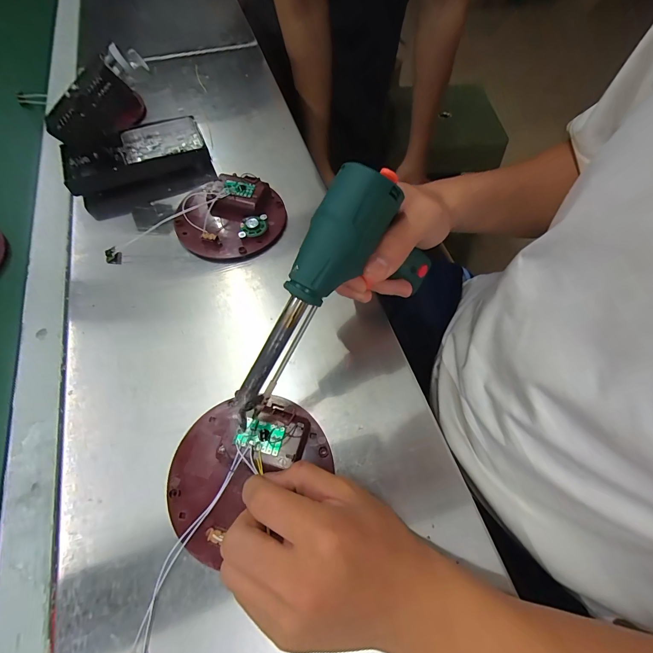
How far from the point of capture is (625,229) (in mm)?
196

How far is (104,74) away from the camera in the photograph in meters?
0.346

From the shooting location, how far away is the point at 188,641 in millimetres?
218

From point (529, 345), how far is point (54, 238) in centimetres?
50.2

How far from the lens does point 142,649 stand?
21.6 centimetres

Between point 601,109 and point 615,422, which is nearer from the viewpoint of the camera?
point 615,422

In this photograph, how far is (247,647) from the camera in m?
0.217

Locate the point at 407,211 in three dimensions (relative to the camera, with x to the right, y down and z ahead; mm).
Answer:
(53, -75, 221)

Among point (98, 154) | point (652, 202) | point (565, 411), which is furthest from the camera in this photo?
point (98, 154)

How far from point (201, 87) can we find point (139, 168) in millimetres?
260

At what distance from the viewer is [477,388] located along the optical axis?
0.316m

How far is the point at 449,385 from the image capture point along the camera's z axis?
37.4cm

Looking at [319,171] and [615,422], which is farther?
[319,171]

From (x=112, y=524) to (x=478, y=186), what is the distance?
39.3cm

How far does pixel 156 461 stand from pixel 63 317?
0.590 feet

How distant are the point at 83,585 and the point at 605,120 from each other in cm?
54.4

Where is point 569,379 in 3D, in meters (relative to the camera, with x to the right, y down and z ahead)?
(0.157, 0.034, 0.217)

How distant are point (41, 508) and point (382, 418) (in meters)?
0.546

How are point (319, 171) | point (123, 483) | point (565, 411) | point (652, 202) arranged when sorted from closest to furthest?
point (652, 202), point (565, 411), point (123, 483), point (319, 171)

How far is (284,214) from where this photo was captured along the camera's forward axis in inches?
15.62

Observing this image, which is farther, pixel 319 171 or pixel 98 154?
pixel 319 171

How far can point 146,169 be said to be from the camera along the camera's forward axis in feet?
1.351

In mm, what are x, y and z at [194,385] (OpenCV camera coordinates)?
(-117, 52, 298)
